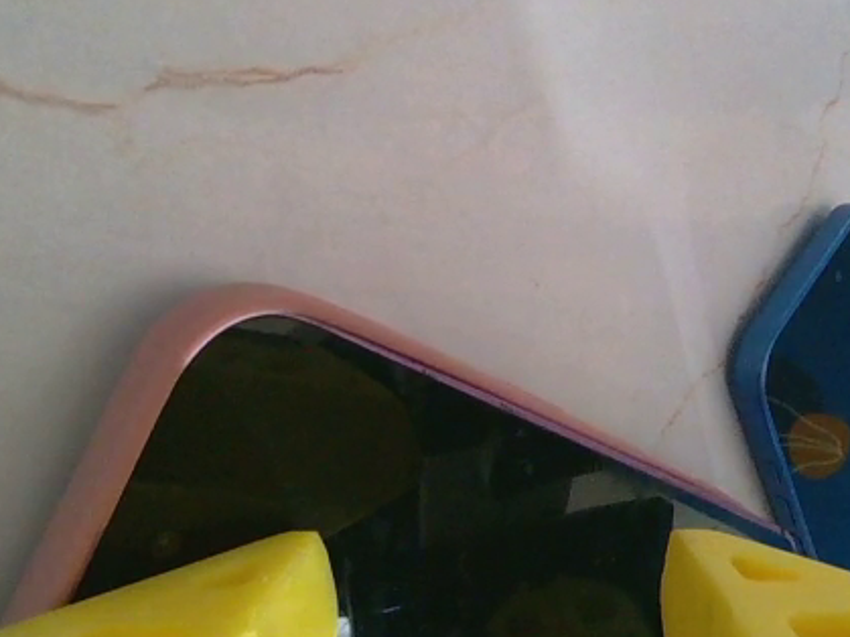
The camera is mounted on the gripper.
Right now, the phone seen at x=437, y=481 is 19 millimetres from the gripper tips.
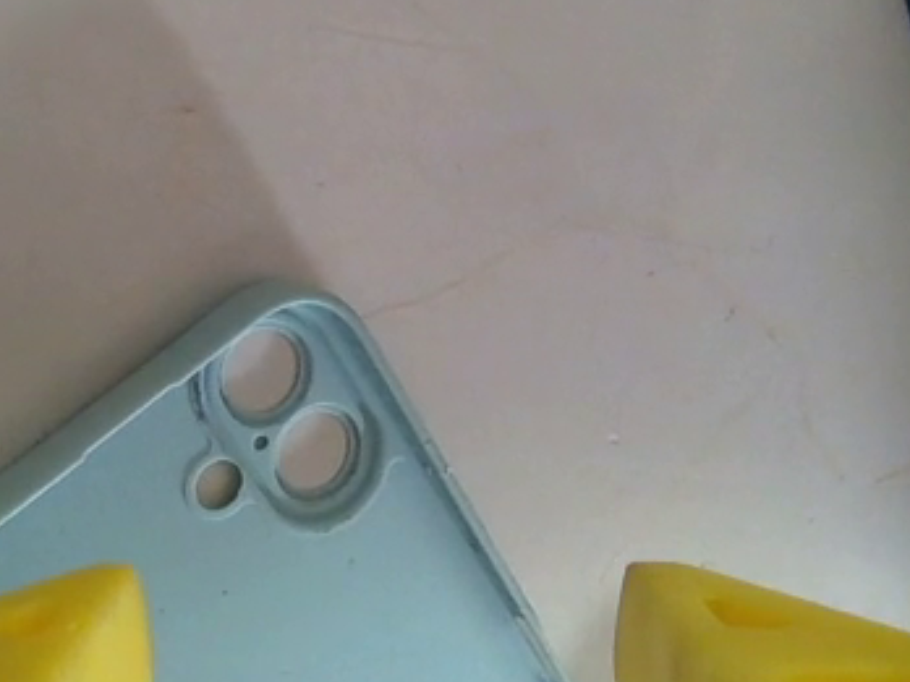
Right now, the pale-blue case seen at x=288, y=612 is 86 millimetres from the gripper tips.
